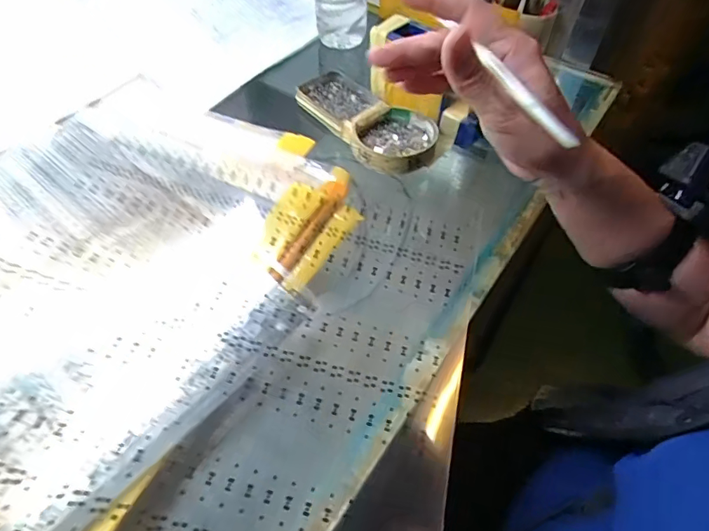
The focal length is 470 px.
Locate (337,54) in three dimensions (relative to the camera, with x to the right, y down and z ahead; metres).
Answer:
(-0.023, -0.282, 0.622)

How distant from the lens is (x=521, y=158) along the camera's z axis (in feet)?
0.93

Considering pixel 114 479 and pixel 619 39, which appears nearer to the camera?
pixel 114 479

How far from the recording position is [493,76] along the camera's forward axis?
0.26 meters

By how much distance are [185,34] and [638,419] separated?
2.161ft

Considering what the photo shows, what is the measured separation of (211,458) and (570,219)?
278mm

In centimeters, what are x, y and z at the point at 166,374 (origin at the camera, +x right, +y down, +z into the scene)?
(-11.8, 6.9, 29.2)

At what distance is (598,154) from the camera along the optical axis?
0.949ft

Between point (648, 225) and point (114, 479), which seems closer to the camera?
point (114, 479)

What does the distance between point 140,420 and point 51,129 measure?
328 mm

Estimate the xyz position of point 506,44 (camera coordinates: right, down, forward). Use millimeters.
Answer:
(86, -126, 265)

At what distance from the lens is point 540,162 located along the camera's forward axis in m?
0.28

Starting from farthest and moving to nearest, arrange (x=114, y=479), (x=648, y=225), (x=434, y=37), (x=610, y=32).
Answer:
(x=610, y=32) > (x=648, y=225) > (x=434, y=37) > (x=114, y=479)

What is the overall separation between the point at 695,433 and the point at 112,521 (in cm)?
29.8

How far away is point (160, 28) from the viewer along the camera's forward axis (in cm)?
61.3

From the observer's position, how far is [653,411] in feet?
0.92

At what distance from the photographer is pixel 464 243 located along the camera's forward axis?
36.3 centimetres

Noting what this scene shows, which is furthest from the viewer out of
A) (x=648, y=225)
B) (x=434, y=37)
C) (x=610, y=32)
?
(x=610, y=32)

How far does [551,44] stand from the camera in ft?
2.25

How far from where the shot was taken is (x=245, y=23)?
64.5 centimetres

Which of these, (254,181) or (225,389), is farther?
(254,181)

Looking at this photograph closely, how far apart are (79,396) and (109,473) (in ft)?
0.17

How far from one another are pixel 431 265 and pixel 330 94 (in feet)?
0.94
